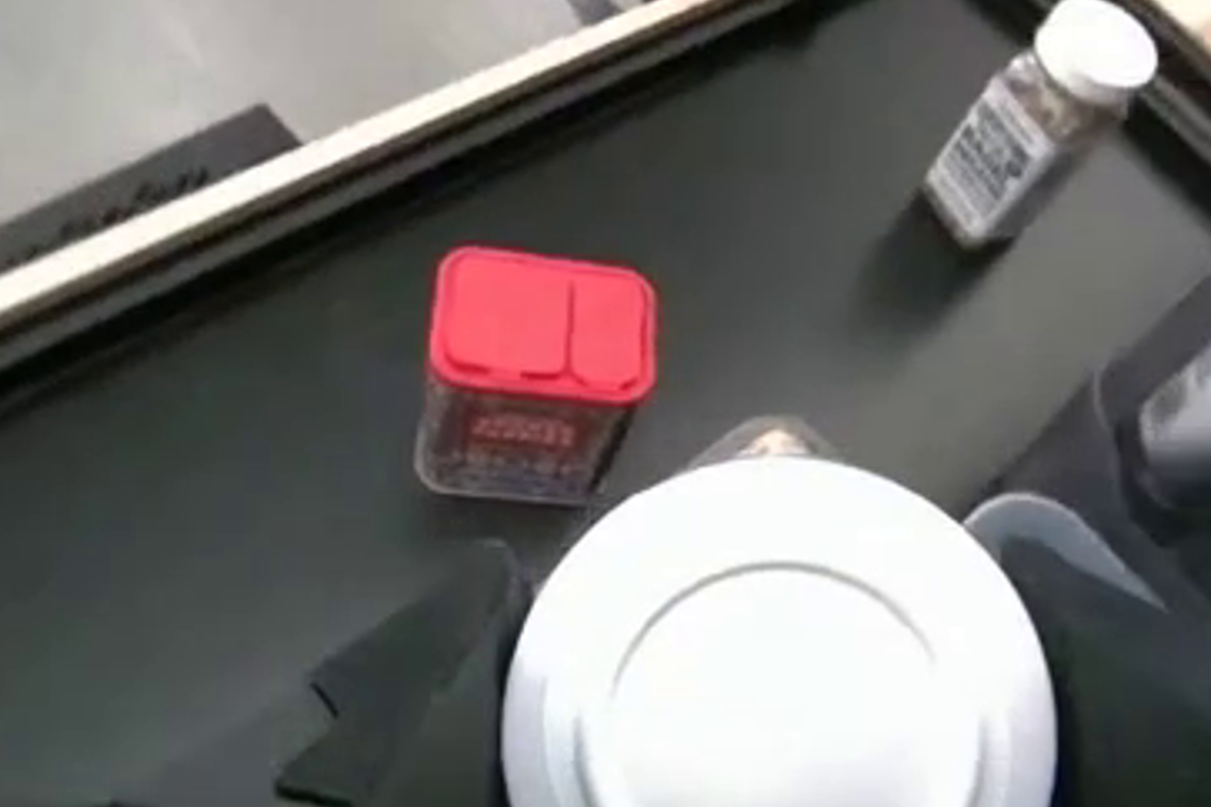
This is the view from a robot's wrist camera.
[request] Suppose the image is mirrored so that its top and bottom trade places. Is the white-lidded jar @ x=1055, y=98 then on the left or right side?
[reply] right
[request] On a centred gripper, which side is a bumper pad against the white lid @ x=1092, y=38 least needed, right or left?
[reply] left
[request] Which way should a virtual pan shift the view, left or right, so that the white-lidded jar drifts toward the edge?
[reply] left
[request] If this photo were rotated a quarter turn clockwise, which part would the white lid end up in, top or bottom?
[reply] bottom
